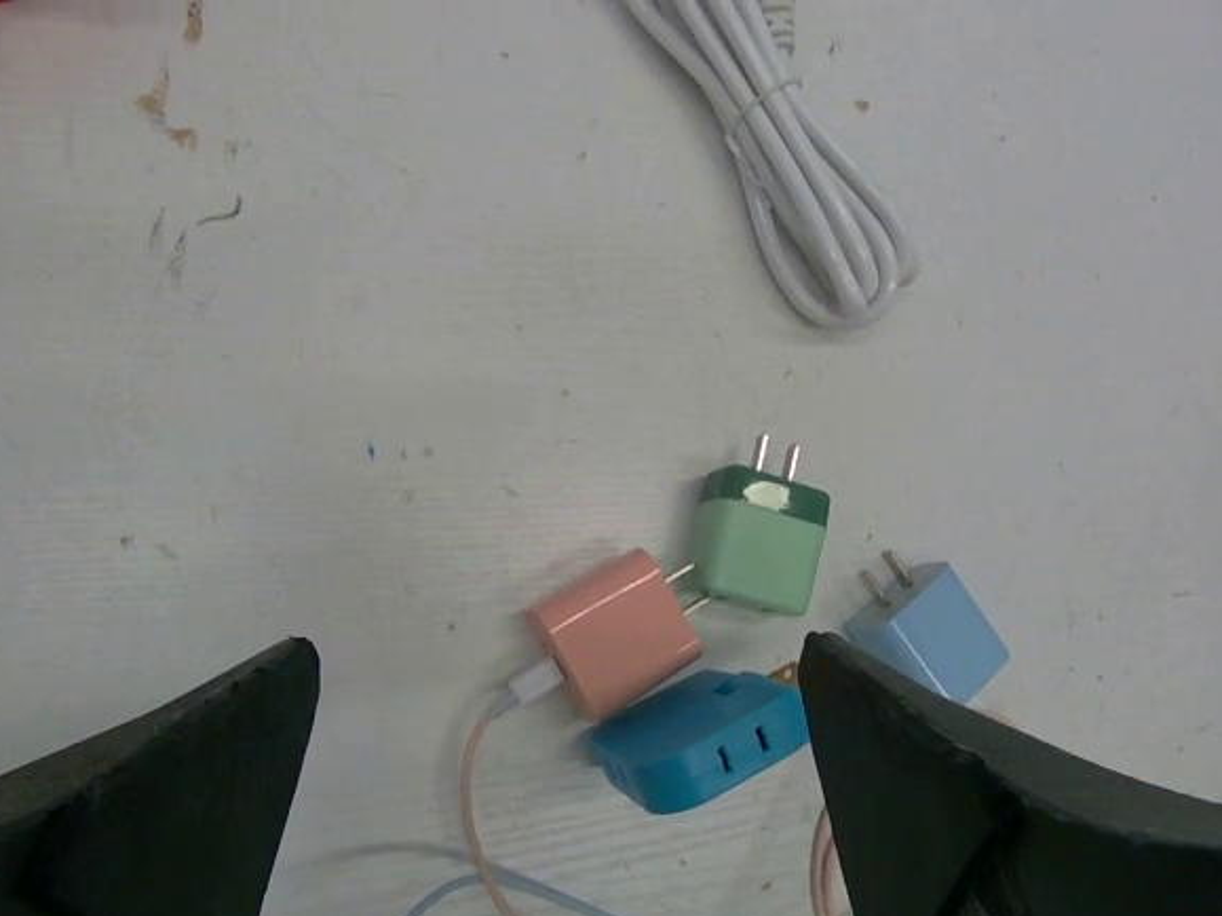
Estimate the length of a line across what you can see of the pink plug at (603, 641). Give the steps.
Actual size ≈ 4.3 cm
Endpoints: (560, 667), (676, 598)
Apparent size = √((676 − 560)² + (667 − 598)²) = 135 px
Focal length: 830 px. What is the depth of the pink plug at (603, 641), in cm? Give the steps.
Distance = focal length × actual size / apparent size = 830 × 4.3 / 135 = 26.4 cm
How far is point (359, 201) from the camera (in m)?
0.279
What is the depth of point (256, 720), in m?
0.120
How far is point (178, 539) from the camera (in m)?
0.251
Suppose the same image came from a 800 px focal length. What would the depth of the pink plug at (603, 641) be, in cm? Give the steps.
Distance = focal length × actual size / apparent size = 800 × 4.3 / 135 = 25.5 cm
